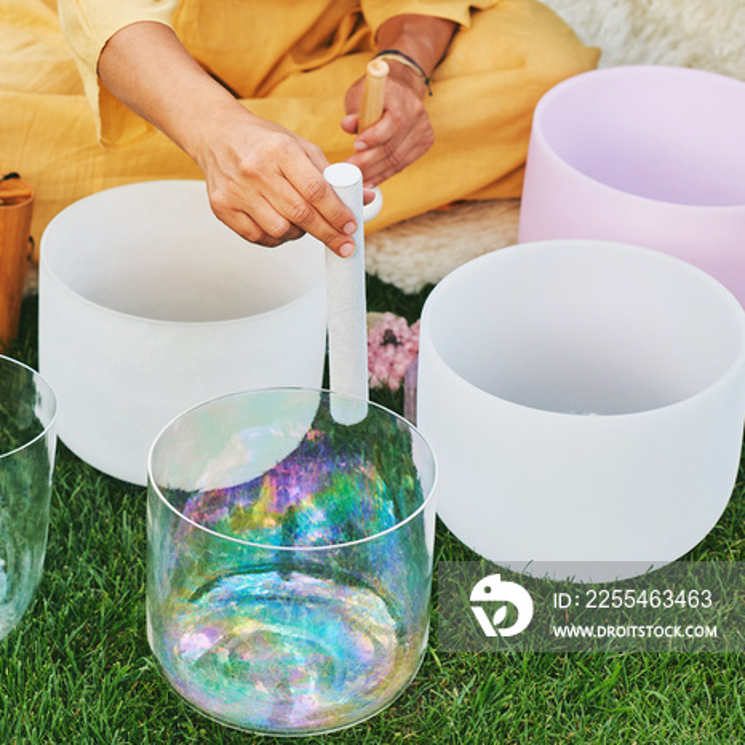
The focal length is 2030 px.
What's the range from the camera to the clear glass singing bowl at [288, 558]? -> 1.31 m
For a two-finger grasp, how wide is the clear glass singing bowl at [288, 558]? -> 0.18 m
